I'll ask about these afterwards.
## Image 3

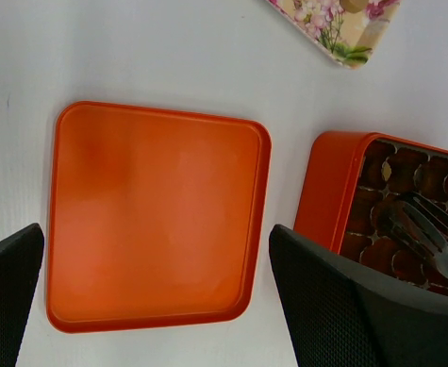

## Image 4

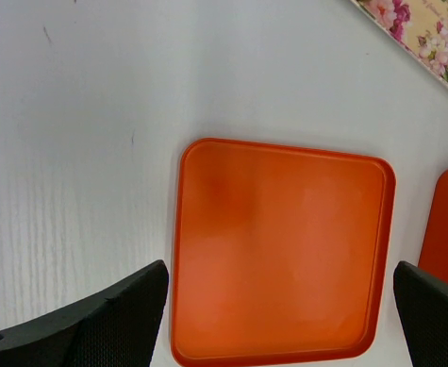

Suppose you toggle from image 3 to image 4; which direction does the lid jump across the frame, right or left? right
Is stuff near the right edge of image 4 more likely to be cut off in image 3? no
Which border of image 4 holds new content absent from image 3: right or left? left
